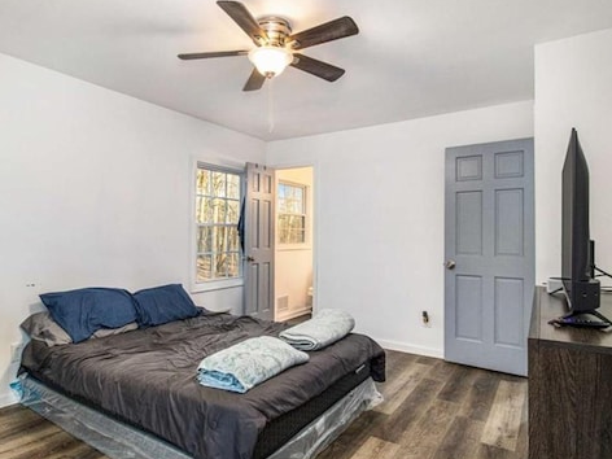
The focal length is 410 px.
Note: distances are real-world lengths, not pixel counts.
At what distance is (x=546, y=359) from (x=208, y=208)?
3.83 metres

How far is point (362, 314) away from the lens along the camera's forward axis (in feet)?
15.5

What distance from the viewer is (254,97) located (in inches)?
146

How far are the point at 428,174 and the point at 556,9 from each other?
2099 millimetres

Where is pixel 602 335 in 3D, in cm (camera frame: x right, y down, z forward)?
(87, 31, 128)

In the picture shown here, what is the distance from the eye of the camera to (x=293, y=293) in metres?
6.14

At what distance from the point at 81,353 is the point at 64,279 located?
86cm

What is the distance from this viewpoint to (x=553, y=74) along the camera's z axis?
2.75 meters

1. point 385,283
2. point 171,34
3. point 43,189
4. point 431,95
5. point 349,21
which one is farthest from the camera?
point 385,283

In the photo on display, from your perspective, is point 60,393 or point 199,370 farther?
point 60,393

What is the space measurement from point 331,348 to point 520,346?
209 centimetres

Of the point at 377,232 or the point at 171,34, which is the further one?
the point at 377,232

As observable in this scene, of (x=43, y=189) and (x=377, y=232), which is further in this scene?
(x=377, y=232)

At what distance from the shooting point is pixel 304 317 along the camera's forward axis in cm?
613

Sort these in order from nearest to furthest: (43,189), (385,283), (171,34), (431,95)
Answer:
1. (171,34)
2. (43,189)
3. (431,95)
4. (385,283)

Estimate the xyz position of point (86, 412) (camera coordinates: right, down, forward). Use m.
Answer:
(-1.32, 1.10, 2.33)

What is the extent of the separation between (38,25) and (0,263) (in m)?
1.61

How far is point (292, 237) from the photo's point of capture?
20.5 ft

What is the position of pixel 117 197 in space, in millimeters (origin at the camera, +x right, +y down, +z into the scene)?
(-1689, -284, 3493)

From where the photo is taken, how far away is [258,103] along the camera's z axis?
3.84 meters

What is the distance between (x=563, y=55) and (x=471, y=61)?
0.54 metres

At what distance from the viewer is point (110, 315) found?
9.70 ft

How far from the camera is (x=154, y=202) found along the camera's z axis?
3835mm
